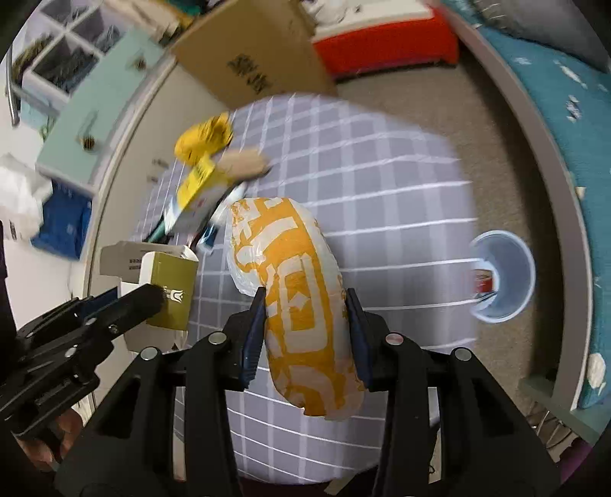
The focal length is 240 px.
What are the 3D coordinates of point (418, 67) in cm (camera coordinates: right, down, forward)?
(65.5, -99.5, 102.3)

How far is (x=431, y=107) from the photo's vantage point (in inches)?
36.97

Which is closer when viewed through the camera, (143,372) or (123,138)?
(143,372)

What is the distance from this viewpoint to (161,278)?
0.395 ft

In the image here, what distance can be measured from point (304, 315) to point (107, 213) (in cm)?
74.1

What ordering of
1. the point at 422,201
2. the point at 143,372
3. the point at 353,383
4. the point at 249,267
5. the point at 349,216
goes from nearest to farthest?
the point at 143,372, the point at 353,383, the point at 249,267, the point at 422,201, the point at 349,216

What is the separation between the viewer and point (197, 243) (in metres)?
0.288

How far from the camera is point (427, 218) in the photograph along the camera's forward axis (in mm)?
179

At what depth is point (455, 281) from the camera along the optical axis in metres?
0.156

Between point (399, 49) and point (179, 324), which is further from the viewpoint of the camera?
point (399, 49)

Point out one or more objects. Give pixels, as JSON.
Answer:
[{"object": "pale translucent bin", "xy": [523, 268]}]

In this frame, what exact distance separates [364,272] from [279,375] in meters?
0.121

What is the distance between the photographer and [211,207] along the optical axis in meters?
0.270

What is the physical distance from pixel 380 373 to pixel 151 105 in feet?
3.217

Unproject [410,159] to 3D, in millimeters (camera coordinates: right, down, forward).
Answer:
(97, -71, 200)

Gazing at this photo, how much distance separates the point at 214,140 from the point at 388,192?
0.261 m

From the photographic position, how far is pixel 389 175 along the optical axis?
0.205 metres

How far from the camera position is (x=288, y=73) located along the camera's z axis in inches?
32.47
